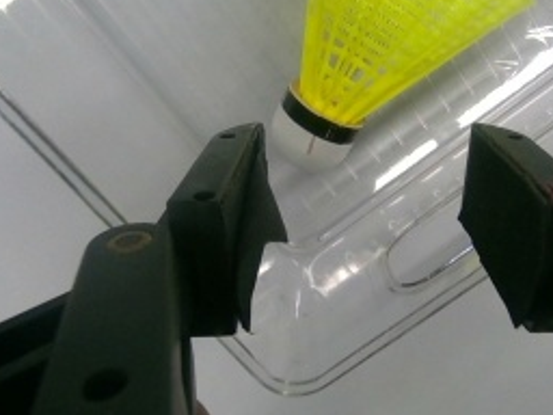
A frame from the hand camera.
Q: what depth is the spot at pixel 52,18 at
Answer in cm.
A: 16.1cm
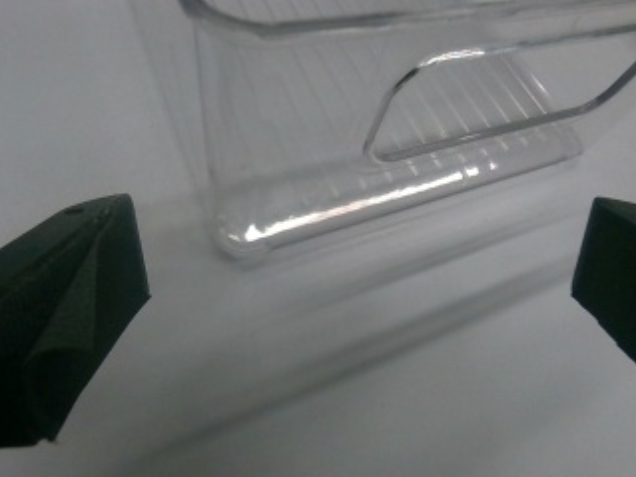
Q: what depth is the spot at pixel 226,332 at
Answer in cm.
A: 11.9cm
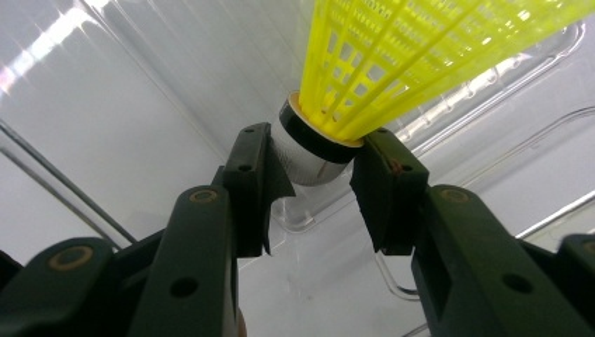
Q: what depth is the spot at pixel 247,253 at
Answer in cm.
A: 8.4cm
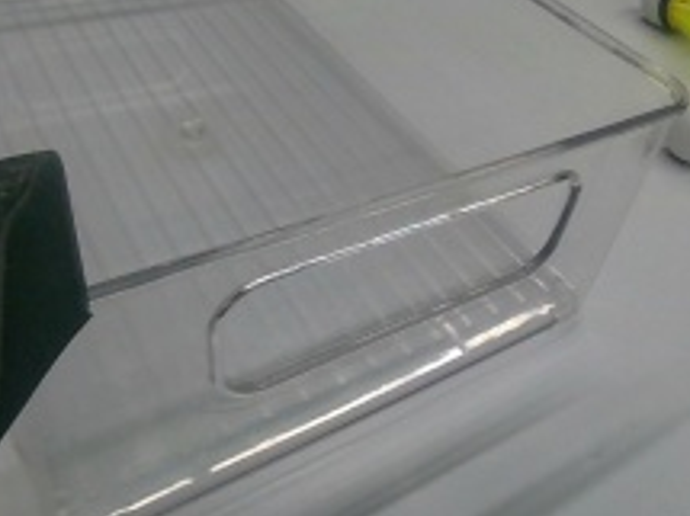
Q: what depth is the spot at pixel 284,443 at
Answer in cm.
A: 17.3cm
